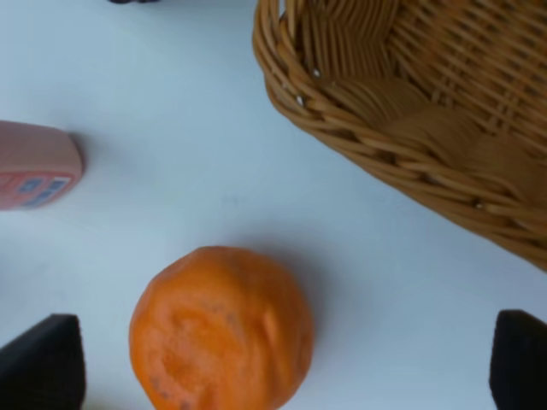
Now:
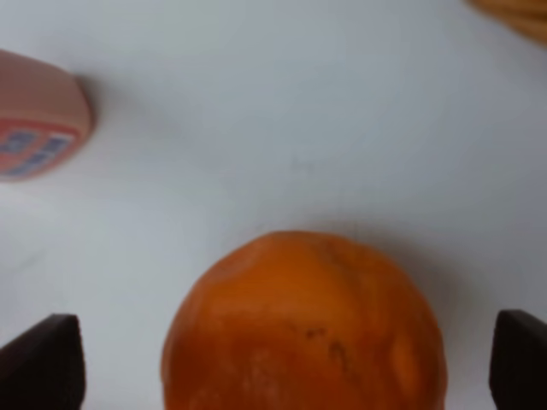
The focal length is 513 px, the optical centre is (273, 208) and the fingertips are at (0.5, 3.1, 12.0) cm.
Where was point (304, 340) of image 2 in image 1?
[211, 313]
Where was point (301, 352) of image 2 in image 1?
[209, 320]
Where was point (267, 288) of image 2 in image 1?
[191, 282]
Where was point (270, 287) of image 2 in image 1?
[193, 282]
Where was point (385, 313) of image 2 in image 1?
[260, 296]
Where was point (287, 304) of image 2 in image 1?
[202, 292]
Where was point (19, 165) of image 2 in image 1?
[31, 199]
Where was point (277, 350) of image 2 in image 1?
[196, 319]
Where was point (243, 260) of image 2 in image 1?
[179, 266]
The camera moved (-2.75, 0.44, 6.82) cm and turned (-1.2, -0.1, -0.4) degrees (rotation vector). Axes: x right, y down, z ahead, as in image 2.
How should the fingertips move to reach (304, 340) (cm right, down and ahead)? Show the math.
In image 1: (211, 313)
Lens distortion: small
Corrected for the turn = (211, 313) rotated by (1.2, 0.1, 0.4) degrees = (211, 301)
Parallax in x = 211 - 304 = -93 px
Pixels from centre = 211 - 273 = -62 px
Depth = (focal length * move right - pixels from centre * move ahead) / parallax = (513 * (-2.75) - (-62) * 6.82) / (-93) = (-1410.75 - (-422.84)) / (-93) = -987.91 / (-93) = 10.6 cm
Right of the camera = (x - centre x) * depth / focal length = (304 - 273) * 10.6 / 513 = 0.6 cm
Down from the camera = (y - centre y) * depth / focal length = (340 - 208) * 10.6 / 513 = 2.7 cm
From the fingertips = (right, down, depth) - fingertips = (0.6, 2.7, 10.6) - (0.5, 3.1, 12.0) = (0.1, -0.4, -1.4) cm
Would the fingertips close on that exact spot? yes
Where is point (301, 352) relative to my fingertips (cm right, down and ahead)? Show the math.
In image 1: (209, 320)
Lens distortion: small
Corrected for the turn = (209, 320) rotated by (1.2, 0.1, 0.4) degrees = (209, 308)
Parallax in x = 209 - 301 = -92 px
Pixels from centre = 209 - 273 = -64 px
Depth = (focal length * move right - pixels from centre * move ahead) / parallax = (513 * (-2.75) - (-64) * 6.82) / (-92) = (-1410.75 - (-436.48)) / (-92) = -974.27 / (-92) = 10.6 cm
Right of the camera = (x - centre x) * depth / focal length = (301 - 273) * 10.6 / 513 = 0.6 cm
Down from the camera = (y - centre y) * depth / focal length = (352 - 208) * 10.6 / 513 = 3.0 cm
From the fingertips = (right, down, depth) - fingertips = (0.6, 3.0, 10.6) - (0.5, 3.1, 12.0) = (0.1, -0.1, -1.4) cm
Would the fingertips close on that exact spot? yes
